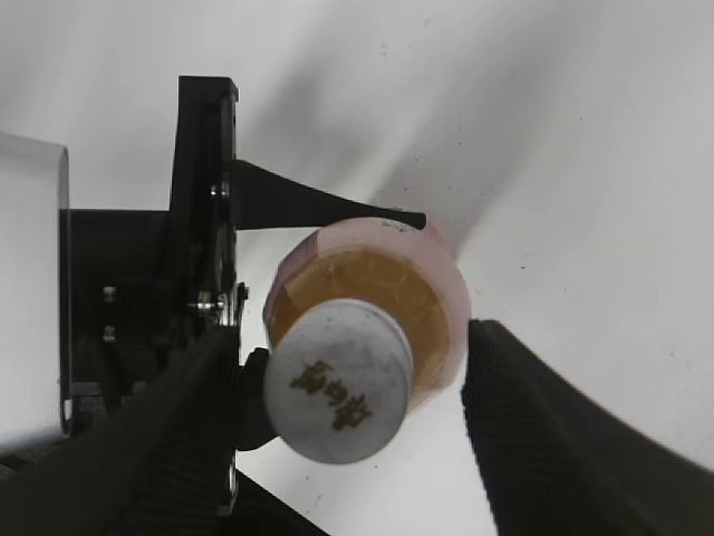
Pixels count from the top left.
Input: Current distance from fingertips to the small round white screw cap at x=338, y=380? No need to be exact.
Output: My estimate: 2 cm.
